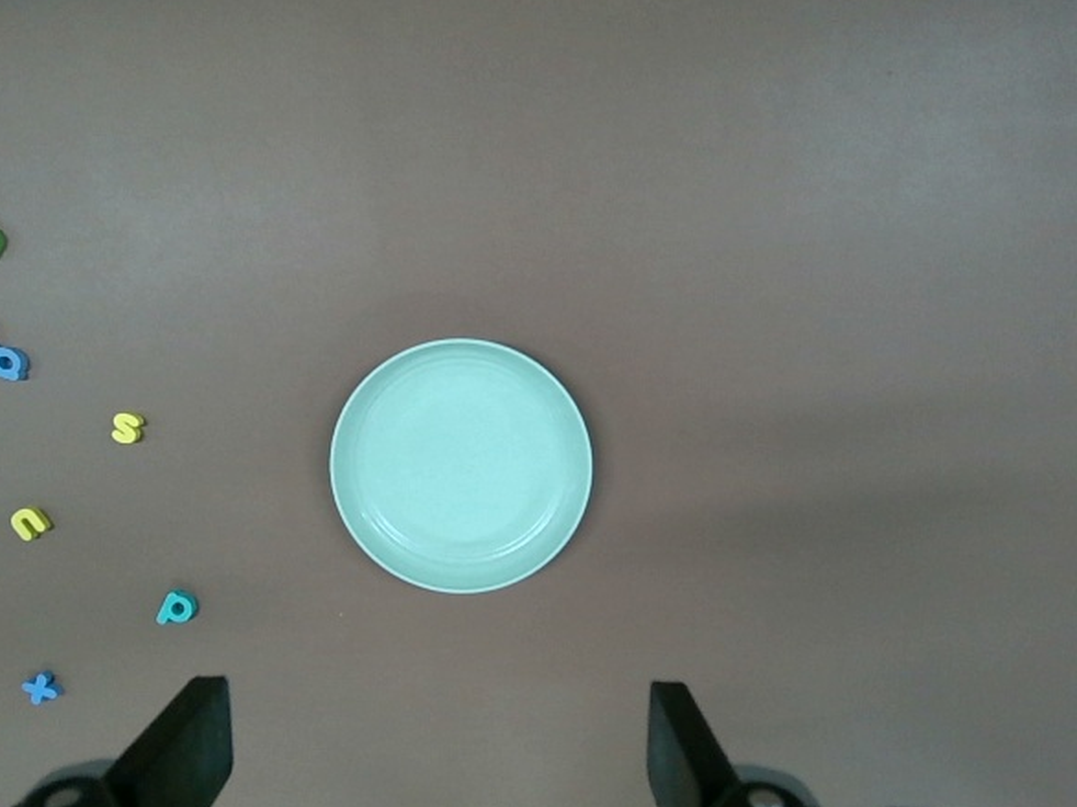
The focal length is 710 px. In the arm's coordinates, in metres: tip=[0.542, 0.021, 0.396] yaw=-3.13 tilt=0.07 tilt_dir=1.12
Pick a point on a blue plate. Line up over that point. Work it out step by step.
Blue plate: pixel (462, 445)
Going straight down, the gripper lands at: (490, 424)
Error right in the image: about -0.022 m
Error up in the image: about -0.017 m
Image right, in the arm's axes = (cos(yaw), sin(yaw)) = (cos(-3.13), sin(-3.13)) = (-1.000, -0.012)
Image up, in the arm's axes = (-sin(yaw), cos(yaw)) = (0.012, -1.000)
Move = error right * image right + error up * image up = -0.022 * (-1.000, -0.012) + (-0.017) * (0.012, -1.000) = (0.022, 0.017) m
Goal = tip + move = (0.542, 0.021) + (0.022, 0.017) = (0.564, 0.038) m
Distance to move = sqrt(0.022^2 + 0.017^2) = 0.028 m
Already lined up (within 0.02 m)? 0.028 >= 0.02, so no
